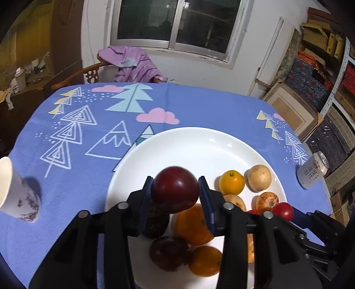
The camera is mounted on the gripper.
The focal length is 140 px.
How far is the dark red plum near (175, 189) from where the picture was taken?
Answer:
9.2 cm
What is the Euclidean distance between the white plate near (189, 144) and point (78, 94)?
Answer:
33.4 cm
Distance of the purple cloth near (131, 64) from camera < 40 cm? (Y/N)
Answer:
N
camera to the white plate near (189, 144) distance pls
Answer:
21.8 cm
Is point (166, 128) nearer to the camera than point (80, 190), or the other way round?
Answer:
Point (80, 190)
What depth does the camera see point (59, 147) at?
Answer:
18.4 cm
Would you say point (97, 45) or point (71, 177) is farther from the camera?
Answer:
Point (97, 45)
